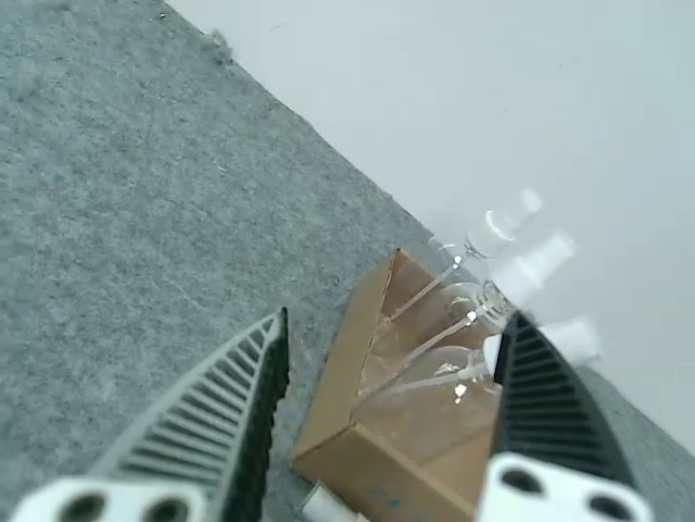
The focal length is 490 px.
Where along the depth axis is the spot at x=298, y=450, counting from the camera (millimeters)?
about 234 millimeters
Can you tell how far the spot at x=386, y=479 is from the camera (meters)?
about 0.214 meters
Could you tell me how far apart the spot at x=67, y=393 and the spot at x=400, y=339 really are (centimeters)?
about 21.7 centimeters
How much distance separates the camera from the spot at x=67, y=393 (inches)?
about 7.7 inches
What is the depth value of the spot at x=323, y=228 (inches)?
about 14.9 inches
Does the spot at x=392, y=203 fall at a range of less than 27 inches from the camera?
yes
